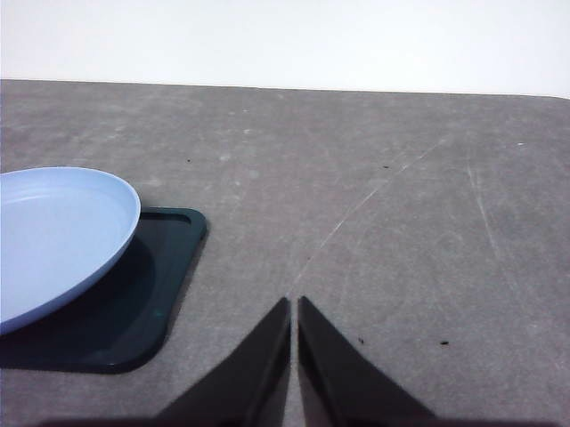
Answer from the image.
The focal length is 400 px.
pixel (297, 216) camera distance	37.8 cm
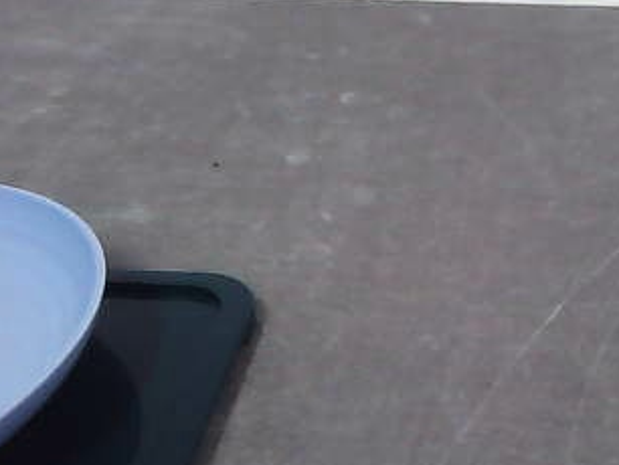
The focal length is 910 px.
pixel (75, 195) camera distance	46.2 cm
